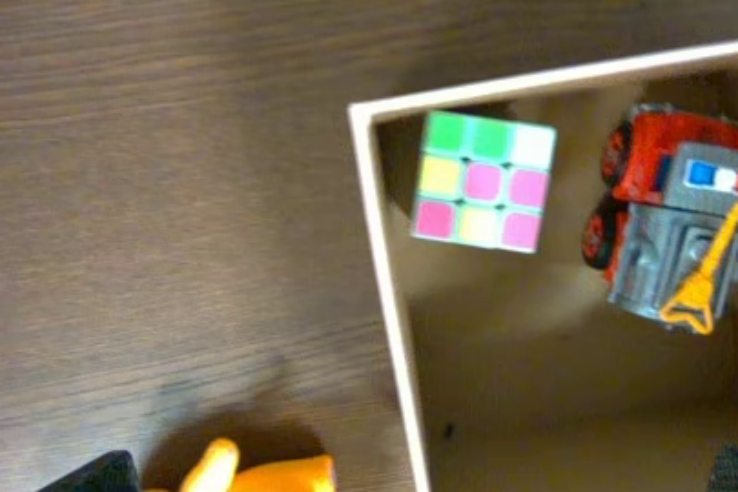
### Would moving the gripper ahead by 27 cm leave its fingertips short of the colourful puzzle cube at (485,168)? Return a boolean.
false

### If the gripper wants to line up with the colourful puzzle cube at (485,168), which way should it move laterally?
right

